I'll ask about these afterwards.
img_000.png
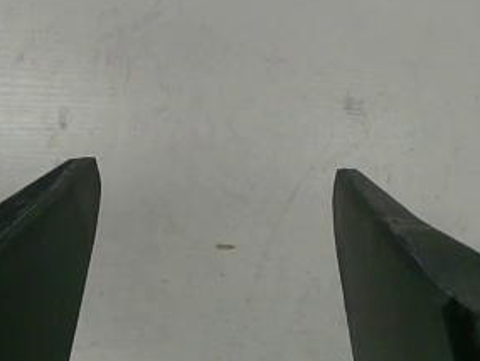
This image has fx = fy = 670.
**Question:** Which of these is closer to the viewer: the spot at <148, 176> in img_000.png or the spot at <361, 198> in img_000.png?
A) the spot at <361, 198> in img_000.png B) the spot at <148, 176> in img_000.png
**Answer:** A

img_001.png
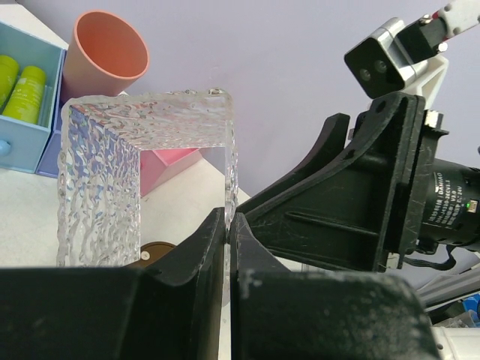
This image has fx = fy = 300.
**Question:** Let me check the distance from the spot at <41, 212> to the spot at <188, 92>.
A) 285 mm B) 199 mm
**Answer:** A

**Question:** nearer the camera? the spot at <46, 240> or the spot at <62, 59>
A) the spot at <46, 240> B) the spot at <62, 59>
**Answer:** A

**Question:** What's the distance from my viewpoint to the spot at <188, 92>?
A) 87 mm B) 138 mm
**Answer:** B

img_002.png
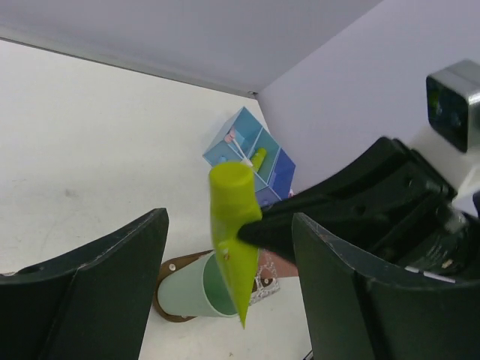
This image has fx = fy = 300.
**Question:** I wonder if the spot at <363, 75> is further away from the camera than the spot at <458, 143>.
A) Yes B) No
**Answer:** A

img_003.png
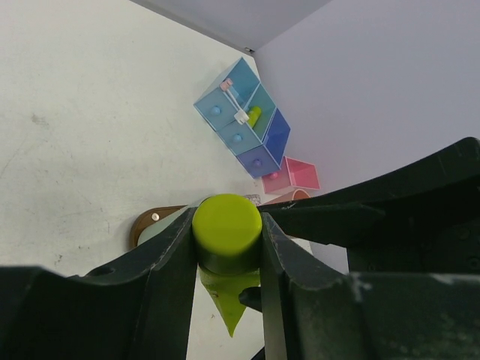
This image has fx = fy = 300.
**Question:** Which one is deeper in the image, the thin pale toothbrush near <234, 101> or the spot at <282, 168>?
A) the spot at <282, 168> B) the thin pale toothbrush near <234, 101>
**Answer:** A

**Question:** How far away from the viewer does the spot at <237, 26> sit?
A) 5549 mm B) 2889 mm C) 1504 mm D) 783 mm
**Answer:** D

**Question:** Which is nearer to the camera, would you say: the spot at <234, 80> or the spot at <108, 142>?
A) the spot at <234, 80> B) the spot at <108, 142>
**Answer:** B

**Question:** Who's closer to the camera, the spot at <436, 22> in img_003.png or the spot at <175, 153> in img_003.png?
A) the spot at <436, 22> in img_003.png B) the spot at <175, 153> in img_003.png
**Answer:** B

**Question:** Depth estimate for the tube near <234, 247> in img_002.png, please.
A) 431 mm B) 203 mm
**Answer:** B

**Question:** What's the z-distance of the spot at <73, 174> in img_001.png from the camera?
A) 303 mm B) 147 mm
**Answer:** B

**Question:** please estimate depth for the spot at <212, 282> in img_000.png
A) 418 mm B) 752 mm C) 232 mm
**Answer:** A

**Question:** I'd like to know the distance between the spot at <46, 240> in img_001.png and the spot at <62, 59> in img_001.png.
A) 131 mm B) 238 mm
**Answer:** B

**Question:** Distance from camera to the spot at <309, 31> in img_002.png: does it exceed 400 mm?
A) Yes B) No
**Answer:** A

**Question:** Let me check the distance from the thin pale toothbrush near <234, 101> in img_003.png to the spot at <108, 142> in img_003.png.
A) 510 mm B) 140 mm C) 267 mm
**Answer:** C

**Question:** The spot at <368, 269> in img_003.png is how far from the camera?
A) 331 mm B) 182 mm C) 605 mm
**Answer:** B

